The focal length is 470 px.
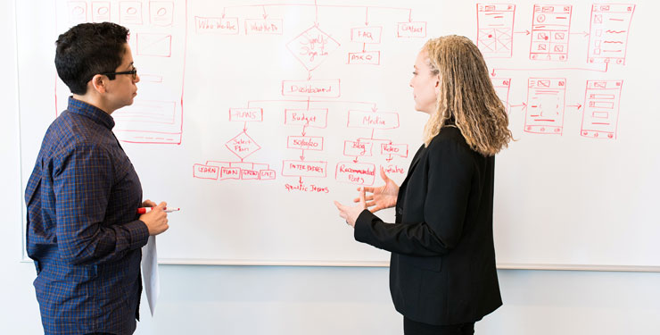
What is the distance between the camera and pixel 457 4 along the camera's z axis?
2029 millimetres

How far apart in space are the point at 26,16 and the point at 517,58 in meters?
2.12

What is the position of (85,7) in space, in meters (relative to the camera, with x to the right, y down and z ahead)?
(-1.04, -0.68, 2.00)

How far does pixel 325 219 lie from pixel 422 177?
0.81 m

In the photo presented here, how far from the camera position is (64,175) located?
1255 mm

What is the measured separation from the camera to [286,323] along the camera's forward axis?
87.4 inches

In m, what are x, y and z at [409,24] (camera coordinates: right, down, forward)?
(0.35, -0.62, 2.04)

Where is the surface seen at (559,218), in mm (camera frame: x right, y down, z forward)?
(1040, 230, 2129)

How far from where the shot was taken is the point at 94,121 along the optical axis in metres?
1.37

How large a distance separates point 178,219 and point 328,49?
3.29ft

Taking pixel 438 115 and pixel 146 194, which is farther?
pixel 146 194

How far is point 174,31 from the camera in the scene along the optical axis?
6.64 feet

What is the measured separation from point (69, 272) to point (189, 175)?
0.79 m

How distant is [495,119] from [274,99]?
3.30ft

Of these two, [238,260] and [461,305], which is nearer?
[461,305]

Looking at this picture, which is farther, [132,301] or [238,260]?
[238,260]

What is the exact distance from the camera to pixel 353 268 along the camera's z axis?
85.8 inches

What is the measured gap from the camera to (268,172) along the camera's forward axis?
2.09 metres

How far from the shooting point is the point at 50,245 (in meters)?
1.37

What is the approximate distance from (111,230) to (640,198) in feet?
7.11

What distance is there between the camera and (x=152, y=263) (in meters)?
1.68
